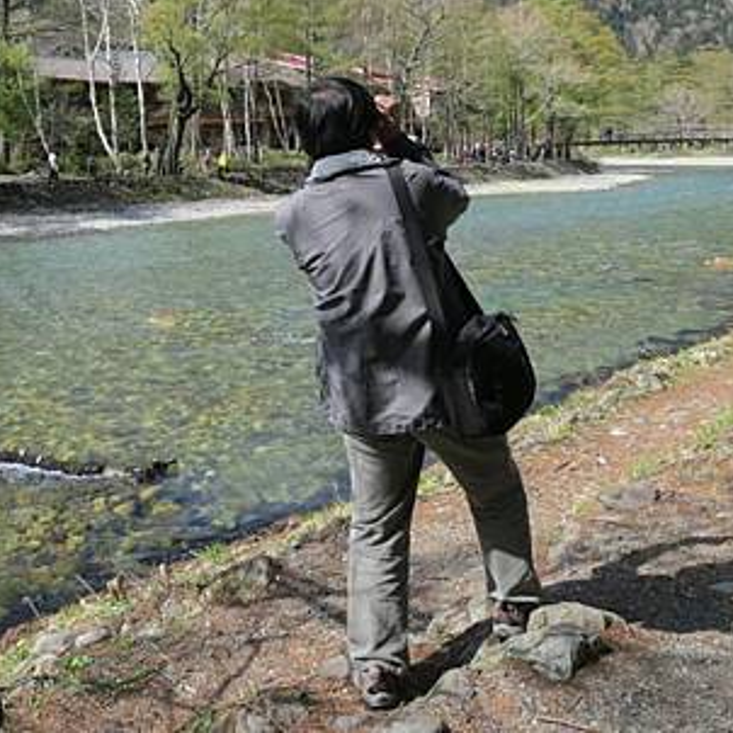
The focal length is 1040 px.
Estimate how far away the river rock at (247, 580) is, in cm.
493.8
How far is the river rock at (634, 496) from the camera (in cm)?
552.1
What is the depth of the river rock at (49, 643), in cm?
489.8
